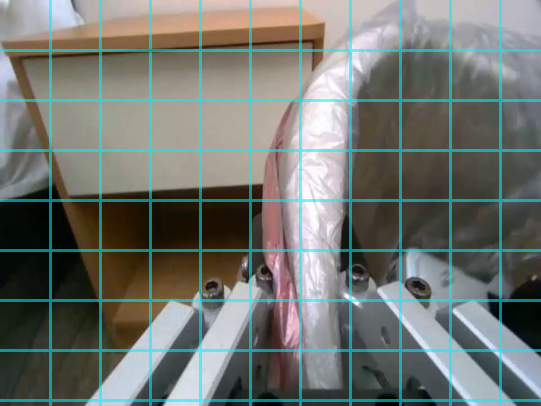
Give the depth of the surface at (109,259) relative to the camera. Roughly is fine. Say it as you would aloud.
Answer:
Fifty-one centimetres
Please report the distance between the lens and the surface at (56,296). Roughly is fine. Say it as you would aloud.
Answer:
Sixty-five centimetres
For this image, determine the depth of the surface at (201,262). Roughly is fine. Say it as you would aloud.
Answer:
Sixty-three centimetres
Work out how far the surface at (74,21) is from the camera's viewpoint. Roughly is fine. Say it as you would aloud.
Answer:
Fifty-five centimetres
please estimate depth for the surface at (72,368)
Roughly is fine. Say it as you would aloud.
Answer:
Fifty-three centimetres
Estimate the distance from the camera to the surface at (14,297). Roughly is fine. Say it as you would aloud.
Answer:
Fifty-five centimetres
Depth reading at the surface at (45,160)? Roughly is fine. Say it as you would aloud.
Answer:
Forty-four centimetres
